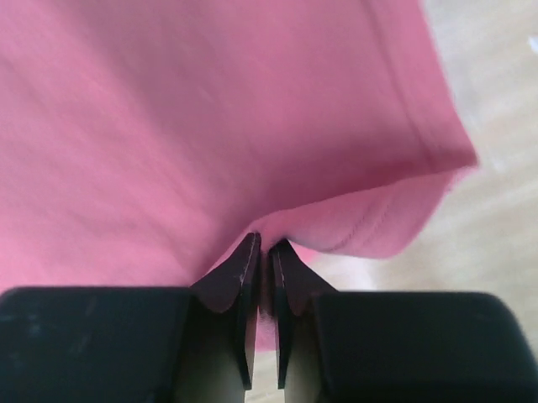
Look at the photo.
[request] Along the gripper's forward direction, how far do the fingertips have left to the pink cloth located at (x=171, y=128)?
[reply] 46 millimetres.
[request] The pink cloth located at (x=171, y=128) sideways from the fingers: how far?
[reply] Left: 45 millimetres.
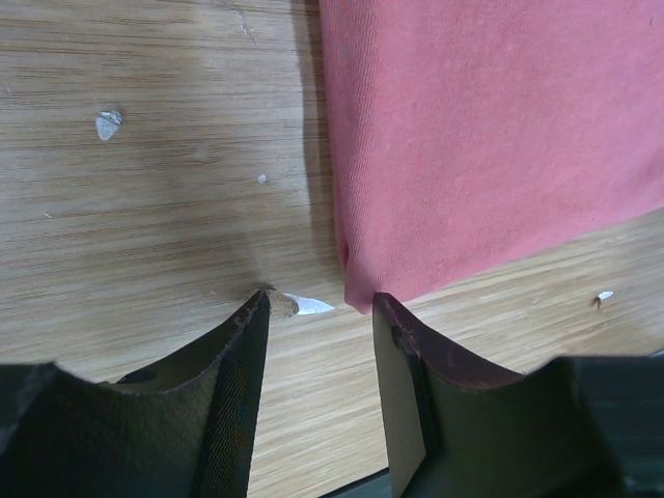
[request] Along the gripper's forward direction, how far do the fingertips have left to the cloth located at (x=496, y=127)?
[reply] 42 millimetres.
[request] The small paper scrap located at (x=109, y=119) sideways from the fingers: how far?
[reply] Left: 54 millimetres.
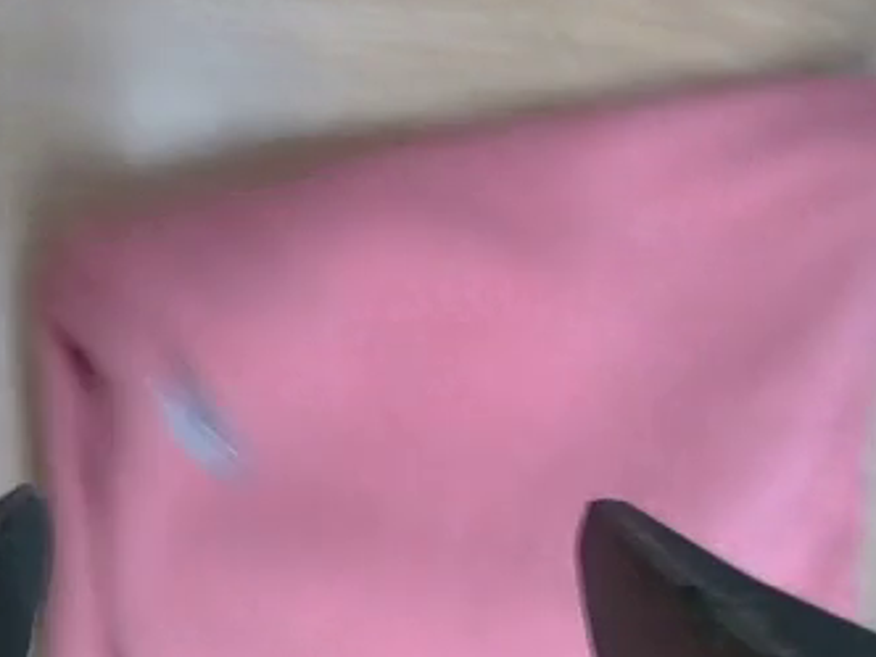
[request] Along the gripper's forward direction, how far do the fingertips have left to the cloth located at (x=346, y=391)?
[reply] 52 millimetres.
[request] The cloth located at (x=346, y=391) sideways from the fingers: how far?
[reply] Right: 4 millimetres.
